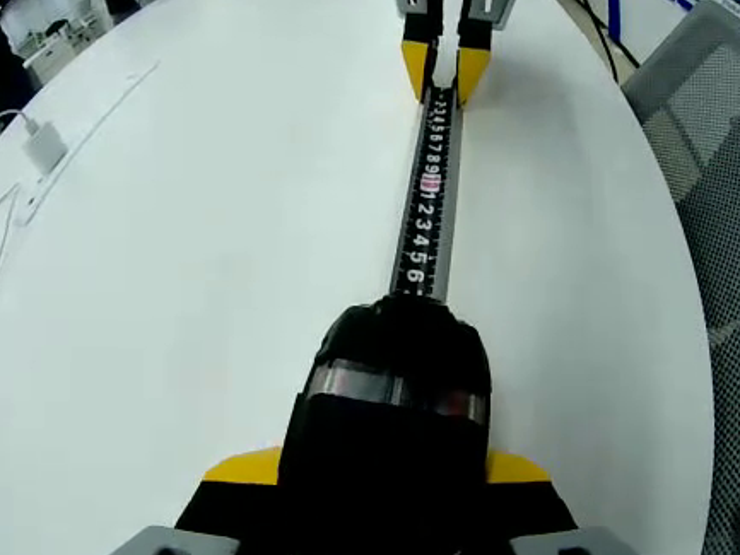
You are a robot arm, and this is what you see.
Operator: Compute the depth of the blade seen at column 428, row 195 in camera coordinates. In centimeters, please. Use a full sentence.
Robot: From the viewpoint of this photo, the blade seen at column 428, row 195 is 19.5 centimeters away.
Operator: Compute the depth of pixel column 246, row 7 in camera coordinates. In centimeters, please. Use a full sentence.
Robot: From the viewpoint of this photo, pixel column 246, row 7 is 46.7 centimeters away.
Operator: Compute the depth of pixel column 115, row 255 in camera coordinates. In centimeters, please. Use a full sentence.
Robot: From the viewpoint of this photo, pixel column 115, row 255 is 20.7 centimeters away.
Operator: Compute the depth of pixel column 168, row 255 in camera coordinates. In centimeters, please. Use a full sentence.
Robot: From the viewpoint of this photo, pixel column 168, row 255 is 20.1 centimeters away.
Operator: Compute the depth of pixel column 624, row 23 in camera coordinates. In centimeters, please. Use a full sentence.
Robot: From the viewpoint of this photo, pixel column 624, row 23 is 171.7 centimeters away.
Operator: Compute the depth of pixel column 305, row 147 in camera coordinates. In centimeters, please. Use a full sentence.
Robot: From the viewpoint of this photo, pixel column 305, row 147 is 23.6 centimeters away.
